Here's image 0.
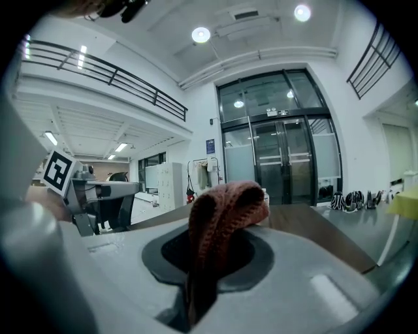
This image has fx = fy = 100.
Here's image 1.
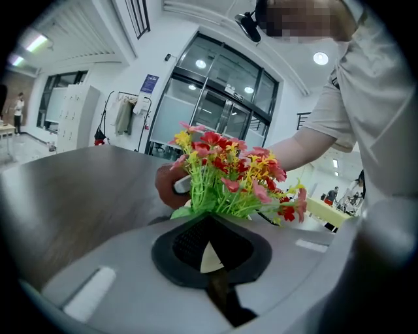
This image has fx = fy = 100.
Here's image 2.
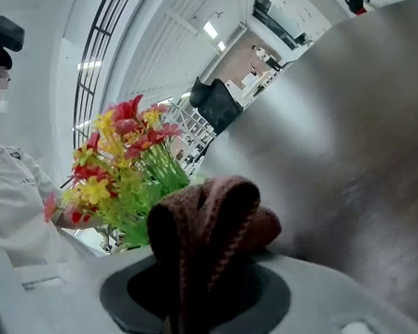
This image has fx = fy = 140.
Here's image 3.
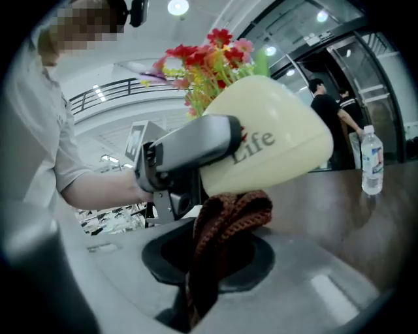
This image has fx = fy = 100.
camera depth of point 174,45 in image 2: 2.69 meters.
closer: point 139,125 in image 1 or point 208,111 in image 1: Point 139,125 in image 1.
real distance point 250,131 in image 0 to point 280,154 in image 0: 1.03 meters.
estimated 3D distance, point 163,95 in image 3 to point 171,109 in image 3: 0.40 meters.
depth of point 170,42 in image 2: 2.51 meters.
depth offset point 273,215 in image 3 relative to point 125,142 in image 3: -2.55 meters.
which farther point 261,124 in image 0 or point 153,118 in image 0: Point 261,124 in image 0.
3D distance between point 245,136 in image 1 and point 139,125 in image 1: 2.82 meters.
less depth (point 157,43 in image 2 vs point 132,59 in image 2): Point 132,59 in image 2.
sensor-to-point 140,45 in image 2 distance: 1.66 meters.
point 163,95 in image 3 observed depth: 1.81 meters.
